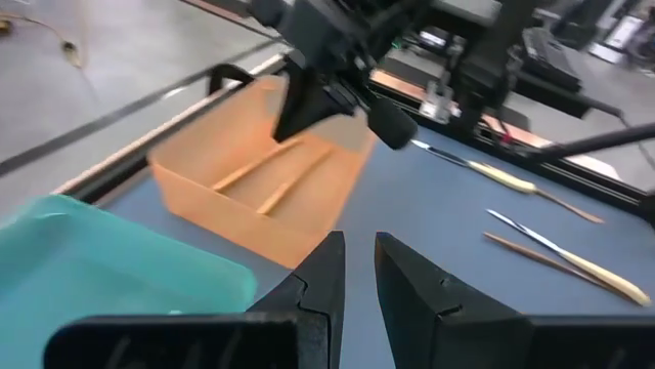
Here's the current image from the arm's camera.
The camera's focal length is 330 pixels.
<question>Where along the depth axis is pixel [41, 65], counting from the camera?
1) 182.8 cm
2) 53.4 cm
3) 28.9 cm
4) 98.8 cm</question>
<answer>1</answer>
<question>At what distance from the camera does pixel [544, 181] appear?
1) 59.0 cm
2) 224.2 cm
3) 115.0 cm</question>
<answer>1</answer>
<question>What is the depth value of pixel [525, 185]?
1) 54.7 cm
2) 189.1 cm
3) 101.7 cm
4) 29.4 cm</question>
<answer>1</answer>
